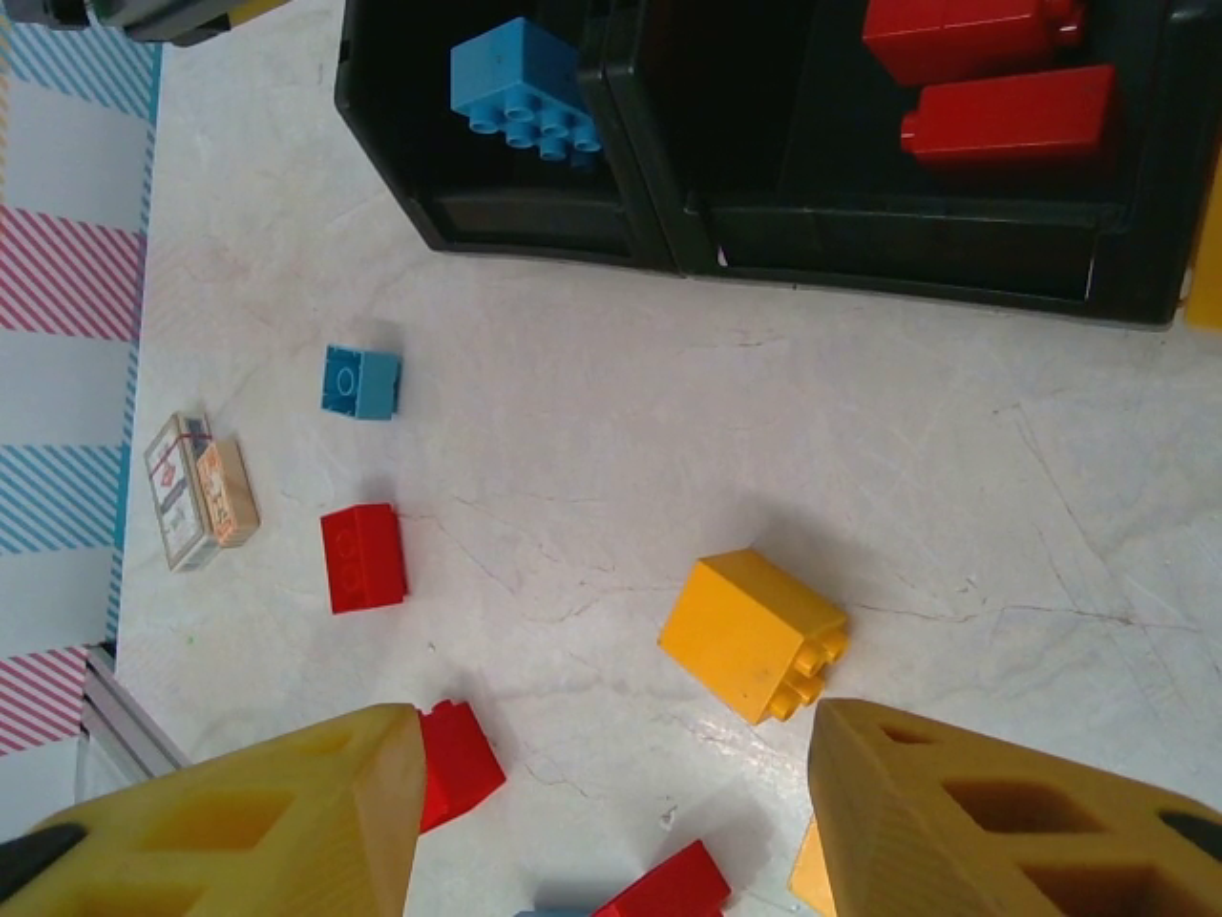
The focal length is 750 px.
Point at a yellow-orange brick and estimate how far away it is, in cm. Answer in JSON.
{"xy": [755, 635], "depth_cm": 20.8}
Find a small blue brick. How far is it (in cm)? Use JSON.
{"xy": [359, 379], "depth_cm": 34.1}
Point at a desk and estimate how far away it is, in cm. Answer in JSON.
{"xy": [631, 421], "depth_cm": 27.4}
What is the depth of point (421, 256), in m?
0.349
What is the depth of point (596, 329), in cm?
28.3
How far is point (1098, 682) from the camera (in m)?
0.184
